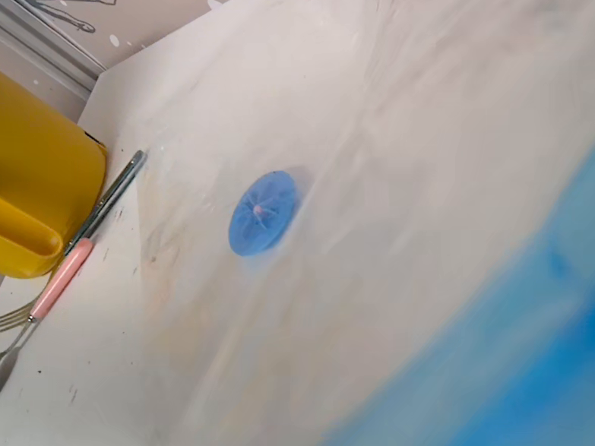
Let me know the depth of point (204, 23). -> Roughly 53.9cm from the viewpoint.
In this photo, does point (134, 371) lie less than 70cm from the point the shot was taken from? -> Yes.
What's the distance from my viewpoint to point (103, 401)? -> Around 35.2cm.
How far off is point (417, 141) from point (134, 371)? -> They're about 22.8cm apart.
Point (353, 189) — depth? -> About 27.5cm from the camera.
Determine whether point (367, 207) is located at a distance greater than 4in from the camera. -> Yes.
